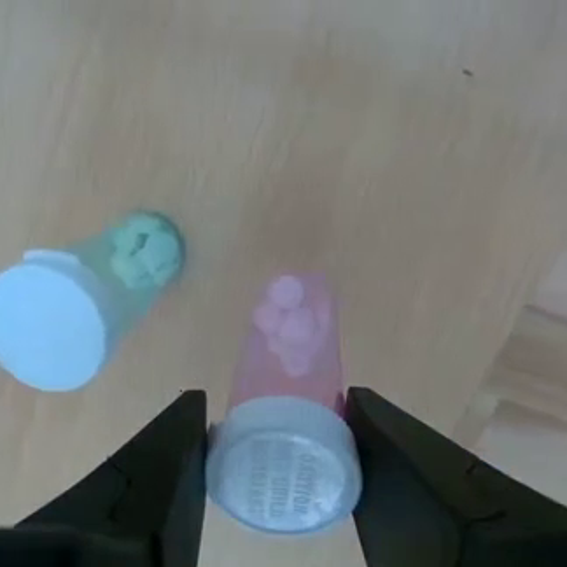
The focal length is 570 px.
If the frame were rotated by one half-turn, where would the green bottle near (74, 303) sit relative to the pink bottle near (289, 375), left or right?
(A) right
(B) left
A
Would shifting the green bottle near (74, 303) to the right, in the camera's view, reduce its clearance from the pink bottle near (289, 375)?
(A) no
(B) yes
B
